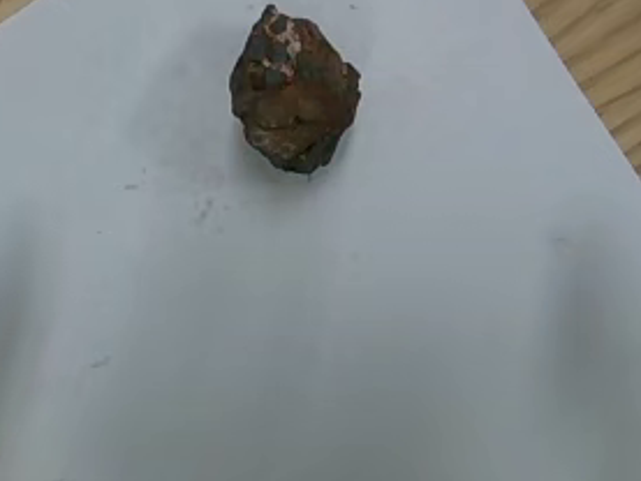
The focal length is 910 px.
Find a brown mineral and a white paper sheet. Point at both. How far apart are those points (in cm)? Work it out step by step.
Brown mineral: at (295, 93), depth ≈ 14.2 cm
White paper sheet: at (401, 417), depth ≈ 16.6 cm
Offset in the image plane ≈ 6.2 cm
Depth offset = 16.6 − 14.2 = 2.4 cm
Straight-line distance = √(offset in the image plane² + depth offset²) = √(6.2² + 2.4²) = 6.6 cm
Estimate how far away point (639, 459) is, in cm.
17.0
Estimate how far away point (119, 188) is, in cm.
16.2
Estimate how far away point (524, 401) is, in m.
0.168
